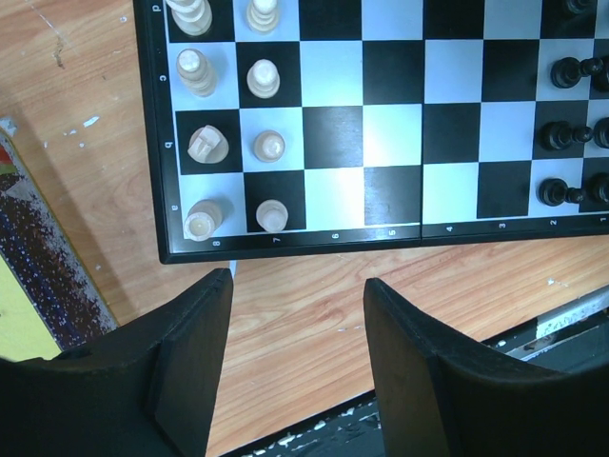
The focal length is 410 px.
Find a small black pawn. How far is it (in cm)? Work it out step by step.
Pixel: (556, 194)
Endpoints: (539, 192), (583, 192)
Size in the image = 583 - 539 = 44 px
Real size ~ 2.2 cm
Depth = focal length * real size / size in the image = 410 * 2.2 / 44 = 20.5 cm
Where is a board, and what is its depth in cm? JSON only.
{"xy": [413, 105], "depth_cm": 21.4}
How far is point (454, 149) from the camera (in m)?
0.221
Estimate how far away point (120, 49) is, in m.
0.209
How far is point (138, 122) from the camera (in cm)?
21.6
